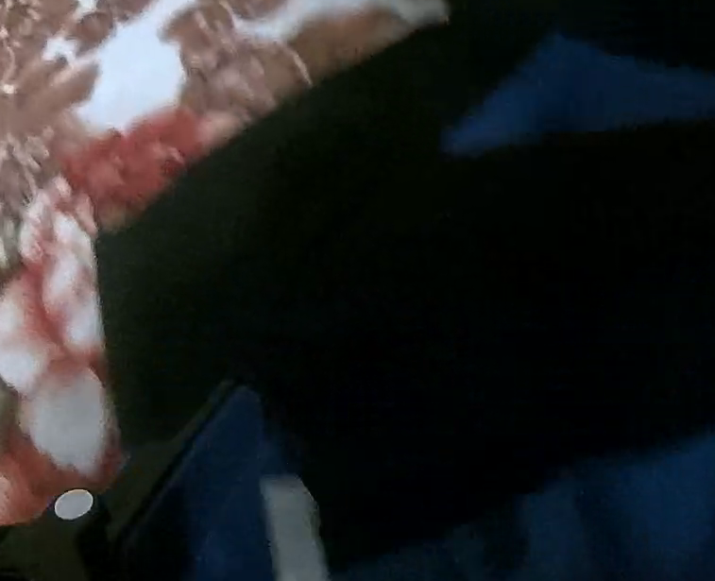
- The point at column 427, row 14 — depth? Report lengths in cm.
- roughly 24.4cm
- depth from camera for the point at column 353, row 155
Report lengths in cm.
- roughly 19.7cm
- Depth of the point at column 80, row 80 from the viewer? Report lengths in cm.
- roughly 32.0cm
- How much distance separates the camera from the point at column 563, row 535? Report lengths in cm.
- roughly 13.2cm
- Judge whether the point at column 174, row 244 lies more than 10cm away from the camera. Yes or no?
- yes
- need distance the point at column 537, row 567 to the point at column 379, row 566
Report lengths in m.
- roughly 0.042m
